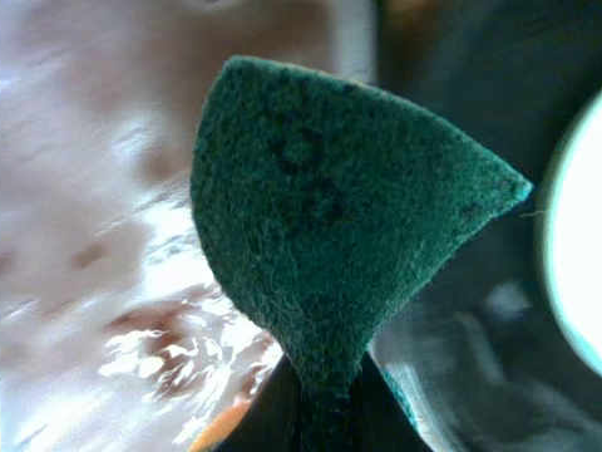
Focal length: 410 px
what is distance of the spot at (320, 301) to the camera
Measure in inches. 2.9
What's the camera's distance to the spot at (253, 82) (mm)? 76
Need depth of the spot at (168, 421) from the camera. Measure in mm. 190
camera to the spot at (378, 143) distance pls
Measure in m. 0.072
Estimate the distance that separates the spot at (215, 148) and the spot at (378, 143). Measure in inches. 1.2
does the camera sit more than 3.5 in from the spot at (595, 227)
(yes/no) yes
